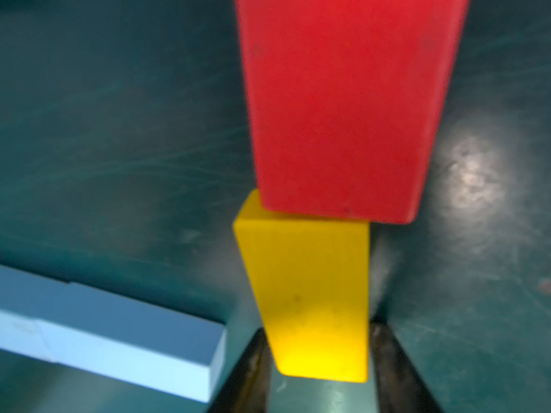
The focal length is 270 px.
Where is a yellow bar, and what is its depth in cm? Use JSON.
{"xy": [304, 254], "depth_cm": 6.1}
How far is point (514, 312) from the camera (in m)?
0.081
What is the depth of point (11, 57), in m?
0.061
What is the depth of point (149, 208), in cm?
7.8
